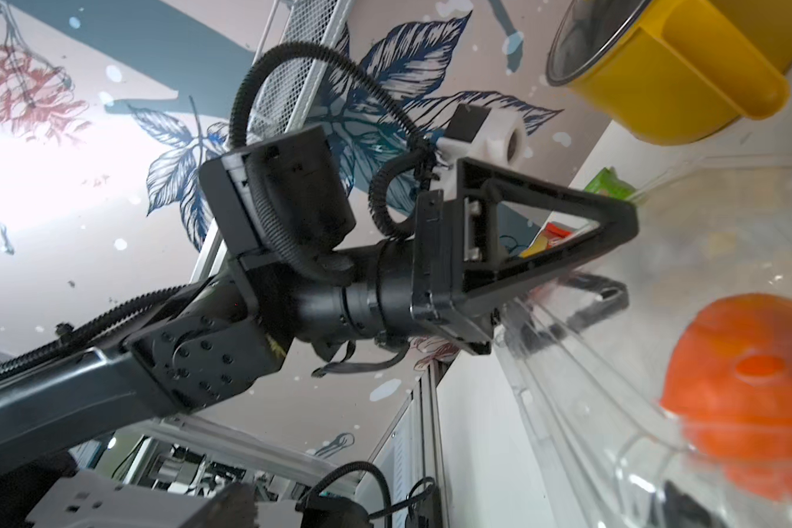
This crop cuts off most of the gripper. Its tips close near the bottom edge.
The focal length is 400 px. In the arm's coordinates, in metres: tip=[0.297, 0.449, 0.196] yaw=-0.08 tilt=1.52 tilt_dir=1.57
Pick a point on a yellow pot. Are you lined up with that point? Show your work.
Yellow pot: at (682, 36)
Going straight down, the gripper lands: below the picture
Error right in the picture: about 0.141 m
Error up in the picture: about 0.218 m
Picture right, in the arm's axes = (cos(yaw), sin(yaw)) = (cos(-0.08), sin(-0.08)) = (0.997, -0.080)
Picture up, in the arm's axes = (-sin(yaw), cos(yaw)) = (0.080, 0.997)
Move = error right * picture right + error up * picture up = 0.141 * (0.997, -0.080) + 0.218 * (0.080, 0.997) = (0.158, 0.206) m
Goal = tip + move = (0.297, 0.449) + (0.158, 0.206) = (0.455, 0.655) m
Length of the move = sqrt(0.158^2 + 0.206^2) = 0.260 m
Lined up (within 0.02 m)? 0.260 >= 0.02, so no
